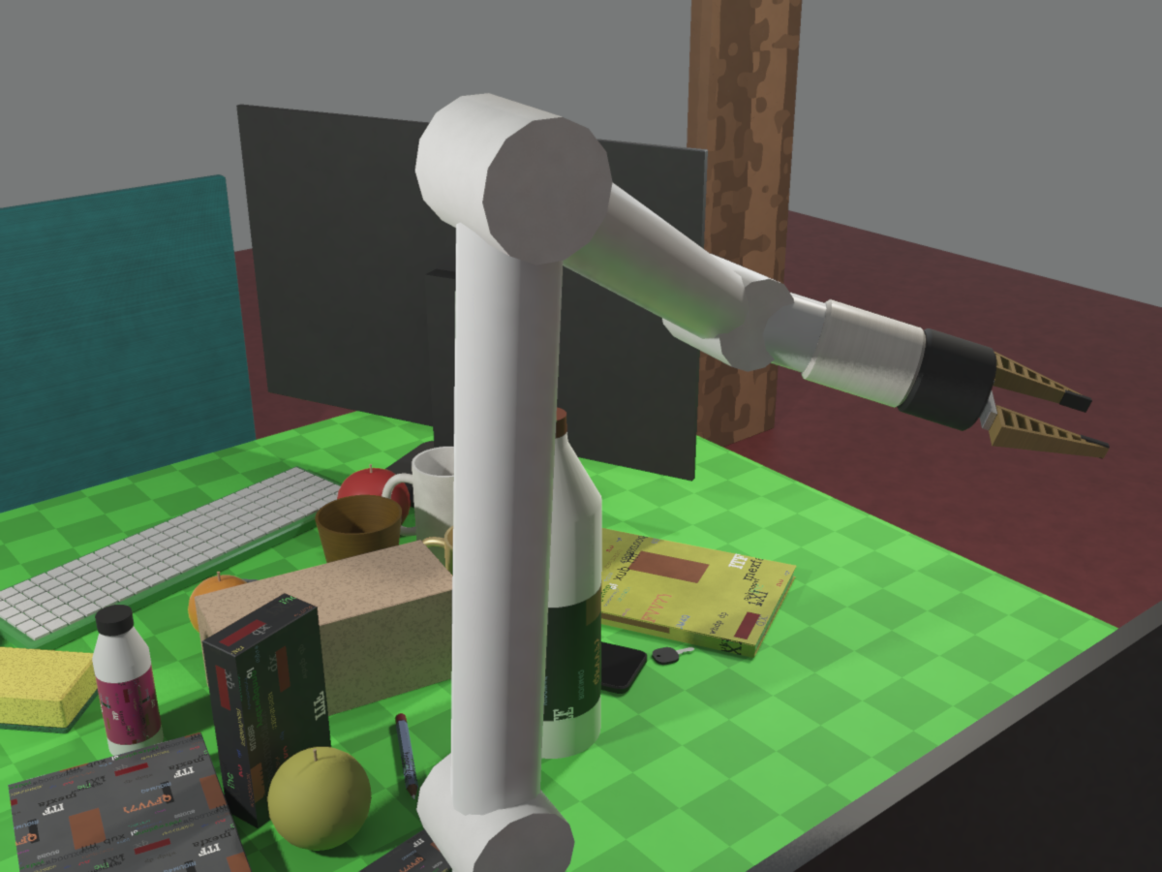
**Question:** Next: the keyboard at [162, 559] or the bottle at [125, 682], which is closer to the camera?
**Answer:** The bottle is closer to the camera.

**Question:** Need depth of the book at [690, 592] from the camera.
**Answer:** Maybe 4.4 feet.

**Question:** which of the pencil at [407, 755] and the surface at [137, 418] does the camera see from farther away
**Answer:** I'd go with the surface at [137, 418].

**Question:** Between the surface at [481, 722] and the surface at [130, 586], how much farther out is the latter?
**Answer:** It's 2.0 feet farther away.

**Question:** Who is nearer to the camera, the surface at [126, 497] or the surface at [574, 465]?
**Answer:** The surface at [574, 465], it seems.

**Question:** Depth order question: does the surface at [660, 859] come after the surface at [657, 629] going away from the camera? (Y/N)
**Answer:** N

